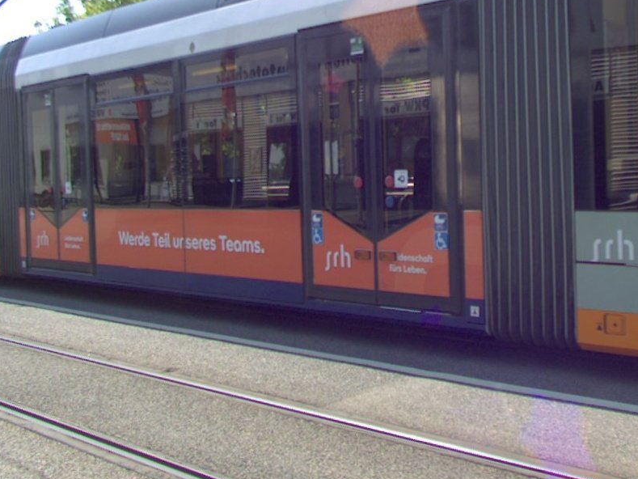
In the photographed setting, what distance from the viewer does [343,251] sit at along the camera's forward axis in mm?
6488

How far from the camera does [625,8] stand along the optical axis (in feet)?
15.6

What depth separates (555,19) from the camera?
5.10 meters

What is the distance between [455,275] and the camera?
5710 millimetres

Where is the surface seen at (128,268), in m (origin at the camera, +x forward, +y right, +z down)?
(8.73, -2.01, 0.29)

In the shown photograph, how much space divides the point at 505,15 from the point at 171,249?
4.25m

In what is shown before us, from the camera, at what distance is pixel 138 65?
27.4 feet

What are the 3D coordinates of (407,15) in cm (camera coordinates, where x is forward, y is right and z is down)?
(578, 65, -159)

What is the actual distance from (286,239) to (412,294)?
1.39m

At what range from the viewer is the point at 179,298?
26.6 feet

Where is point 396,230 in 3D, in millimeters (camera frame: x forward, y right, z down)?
(6094, 596, -71)

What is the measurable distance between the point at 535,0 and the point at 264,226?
10.1 ft

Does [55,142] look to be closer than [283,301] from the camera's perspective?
No

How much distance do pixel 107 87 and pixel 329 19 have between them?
3428 millimetres

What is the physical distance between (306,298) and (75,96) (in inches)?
167

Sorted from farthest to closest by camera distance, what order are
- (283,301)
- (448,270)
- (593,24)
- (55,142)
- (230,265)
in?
(55,142) > (230,265) > (283,301) > (448,270) > (593,24)

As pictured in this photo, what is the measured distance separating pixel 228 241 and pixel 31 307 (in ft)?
10.5

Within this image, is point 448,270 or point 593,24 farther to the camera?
point 448,270

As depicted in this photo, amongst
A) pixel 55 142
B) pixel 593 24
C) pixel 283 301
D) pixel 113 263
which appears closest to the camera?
pixel 593 24

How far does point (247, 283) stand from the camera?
7396 millimetres

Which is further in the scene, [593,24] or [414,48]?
[414,48]

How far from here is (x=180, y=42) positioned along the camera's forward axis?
784 centimetres

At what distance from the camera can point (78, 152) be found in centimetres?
923
